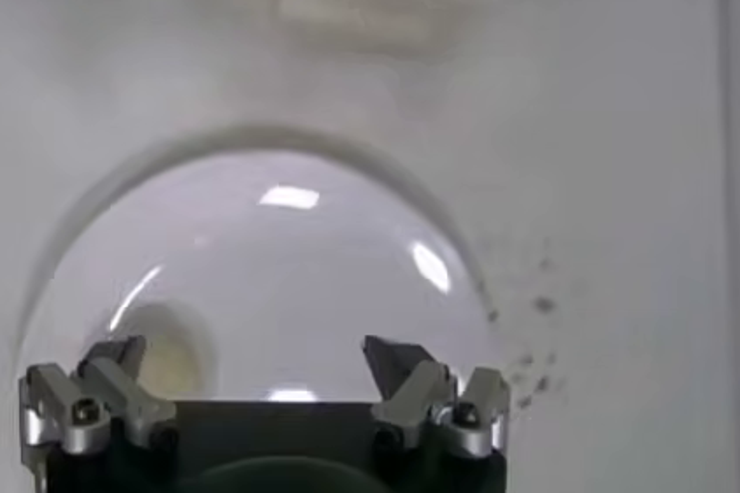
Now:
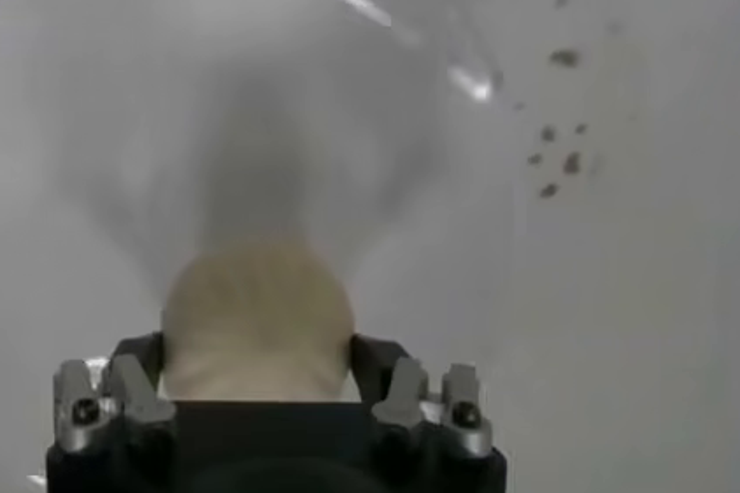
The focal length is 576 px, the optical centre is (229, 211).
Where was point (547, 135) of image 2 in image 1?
[527, 361]
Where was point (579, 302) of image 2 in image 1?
[540, 487]
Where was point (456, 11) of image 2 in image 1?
[470, 263]
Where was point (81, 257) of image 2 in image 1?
hidden
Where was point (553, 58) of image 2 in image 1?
[534, 303]
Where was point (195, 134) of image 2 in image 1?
[277, 334]
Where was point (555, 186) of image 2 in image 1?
[530, 399]
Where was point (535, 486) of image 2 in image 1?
out of view
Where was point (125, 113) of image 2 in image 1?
[229, 314]
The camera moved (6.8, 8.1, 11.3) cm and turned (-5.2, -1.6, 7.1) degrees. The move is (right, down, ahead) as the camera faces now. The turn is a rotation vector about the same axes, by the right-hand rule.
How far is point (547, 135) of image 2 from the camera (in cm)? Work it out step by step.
Match in image 1: (527, 361)
Lens distortion: small
With the camera's turn undone = (527, 361) rotated by (5.2, 1.6, -7.1) degrees = (556, 270)
Shift in y = 270 - 135 = 135 px
Pixels from centre = 270 - 211 = 59 px
Depth = (focal length × move down - pixels from centre × move ahead) / shift = (576 × 8.1 - 59 × 11.3) / 135 = (4665.6 - 666.7) / 135 = 3998.9 / 135 = 29.6 cm
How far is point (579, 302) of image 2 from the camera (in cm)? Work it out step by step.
Match in image 1: (540, 487)
Lens distortion: small
With the camera's turn undone = (540, 487) rotated by (5.2, 1.6, -7.1) degrees = (578, 389)
Shift in y = 389 - 302 = 87 px
Pixels from centre = 389 - 211 = 178 px
Depth = (focal length × move down - pixels from centre × move ahead) / shift = (576 × 8.1 - 178 × 11.3) / 87 = (4665.6 - 2011.4) / 87 = 2654.2 / 87 = 30.5 cm
